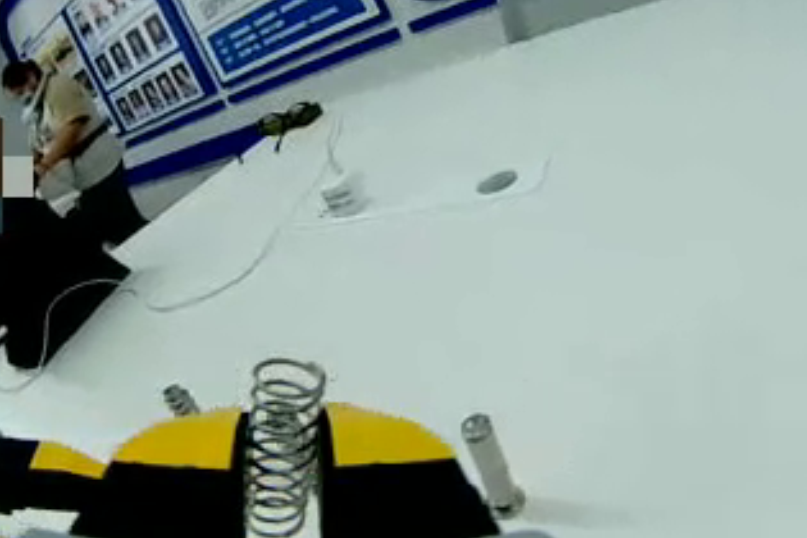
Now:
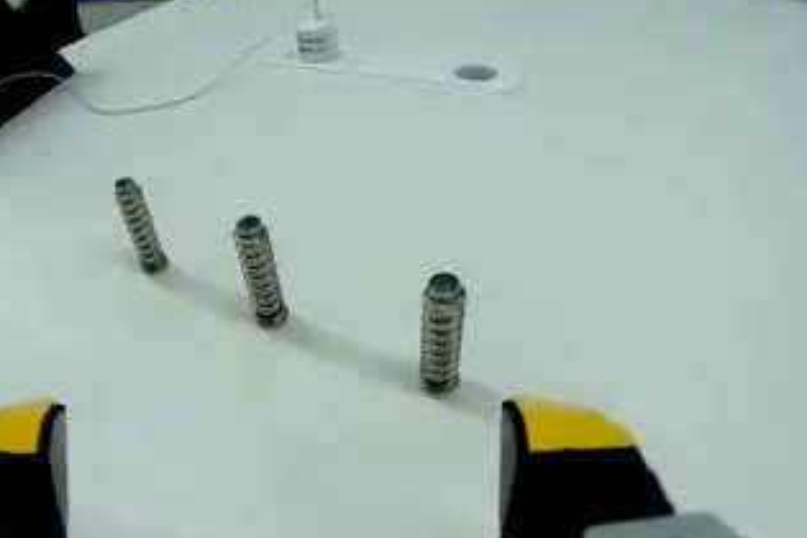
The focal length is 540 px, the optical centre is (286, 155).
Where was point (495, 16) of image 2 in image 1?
[509, 109]
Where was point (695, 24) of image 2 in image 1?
[700, 38]
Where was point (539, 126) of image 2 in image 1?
[564, 219]
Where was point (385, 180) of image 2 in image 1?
[423, 323]
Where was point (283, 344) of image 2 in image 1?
hidden
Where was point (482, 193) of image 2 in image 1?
[517, 310]
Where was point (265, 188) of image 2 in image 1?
[314, 358]
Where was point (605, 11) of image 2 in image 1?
[612, 62]
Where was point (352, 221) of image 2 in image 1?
[396, 374]
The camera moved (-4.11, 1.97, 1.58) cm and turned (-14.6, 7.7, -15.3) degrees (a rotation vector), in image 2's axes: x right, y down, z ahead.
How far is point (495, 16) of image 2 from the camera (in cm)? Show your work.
Match in image 1: (509, 109)
Lens distortion: too large to triangulate
Estimated depth ≈ 63.2 cm
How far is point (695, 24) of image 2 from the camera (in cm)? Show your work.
Match in image 1: (700, 38)
Lens distortion: too large to triangulate
Estimated depth ≈ 53.6 cm
